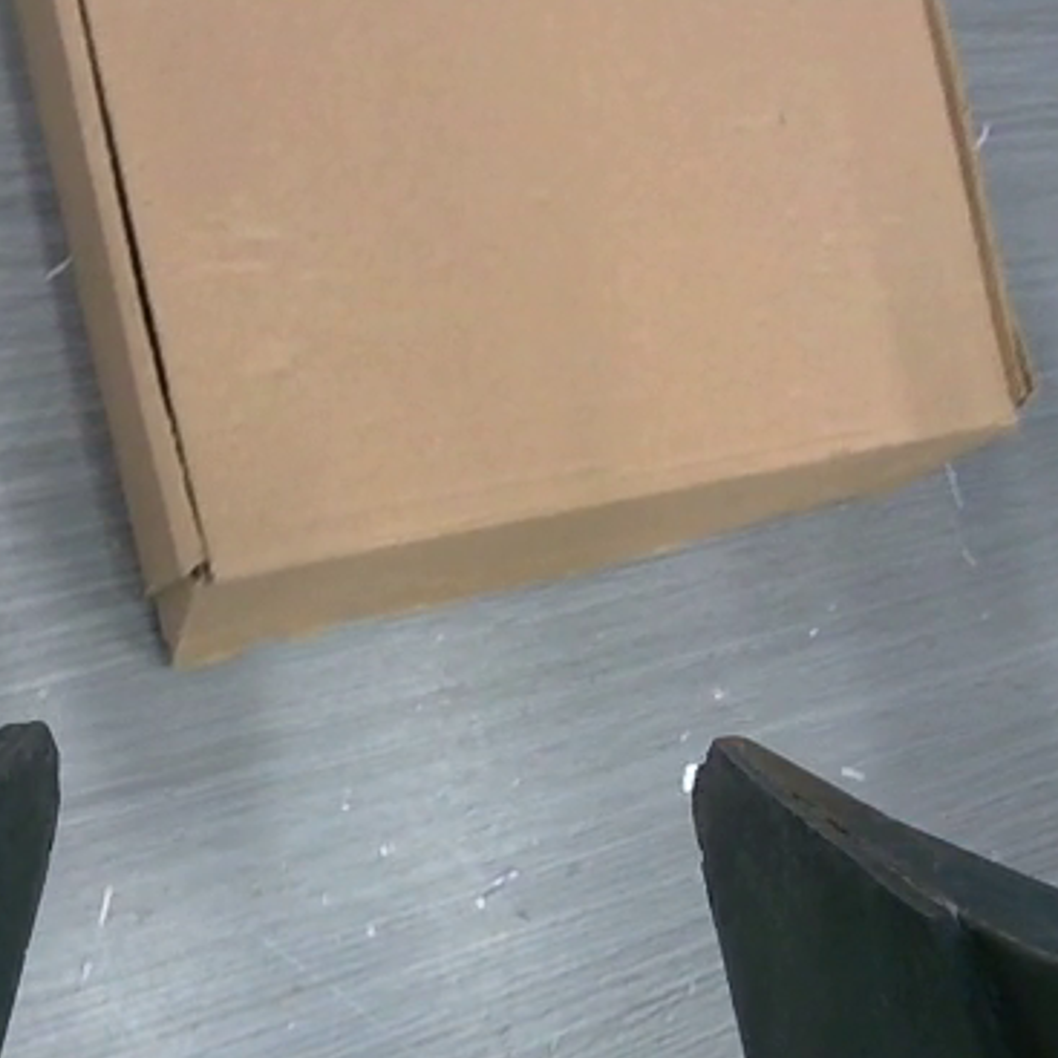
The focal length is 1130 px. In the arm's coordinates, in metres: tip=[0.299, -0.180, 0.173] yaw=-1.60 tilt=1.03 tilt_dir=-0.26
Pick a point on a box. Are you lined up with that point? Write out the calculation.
Box: at (526, 249)
Going straight down, the gripper lands at: (151, 733)
Offset right in the image ≈ 0.077 m
Offset up in the image ≈ 0.119 m
Image right, in the arm's axes = (cos(yaw), sin(yaw)) = (cos(-1.60), sin(-1.60)) = (-0.029, -1.000)
Image up, in the arm's axes = (-sin(yaw), cos(yaw)) = (1.000, -0.029)
Move = offset right × image right + offset up × image up = 0.077 × (-0.029, -1.000) + 0.119 × (1.000, -0.029) = (0.117, -0.080) m
Goal = tip + move = (0.299, -0.180) + (0.117, -0.080) = (0.416, -0.260) m
Length of the move = √(0.117² + (-0.080)²) = 0.142 m
Lined up (within 0.02 m)? 0.142 ≥ 0.02, so no
